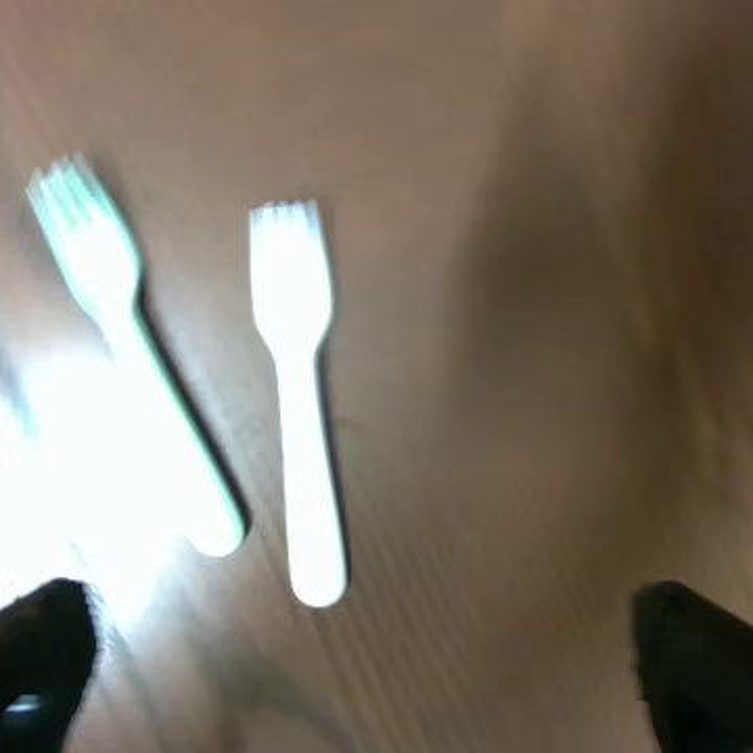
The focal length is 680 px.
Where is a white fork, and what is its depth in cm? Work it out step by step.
Location: (289, 258)
Edges: (287, 204), (308, 603)
Apparent size = sqrt((308 - 287)^2 + (603 - 204)^2) = 400 px
Real size: about 16.1 cm
Distance = focal length * real size / apparent size = 680 * 16.1 / 400 = 27.4 cm
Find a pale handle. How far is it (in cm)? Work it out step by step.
Location: (316, 553)
Edges: (301, 361), (321, 605)
Apparent size = sqrt((321 - 301)^2 + (605 - 361)^2) = 245 px
Real size: about 10.2 cm
Distance = focal length * real size / apparent size = 680 * 10.2 / 245 = 28.3 cm
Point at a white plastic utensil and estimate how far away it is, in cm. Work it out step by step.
Location: (88, 237)
Edges: (56, 164), (229, 552)
Apparent size = sqrt((229 - 56)^2 + (552 - 164)^2) = 425 px
Real size: about 16.6 cm
Distance = focal length * real size / apparent size = 680 * 16.6 / 425 = 26.6 cm
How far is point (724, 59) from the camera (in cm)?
25.7
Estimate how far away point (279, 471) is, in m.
0.277
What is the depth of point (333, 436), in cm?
27.5
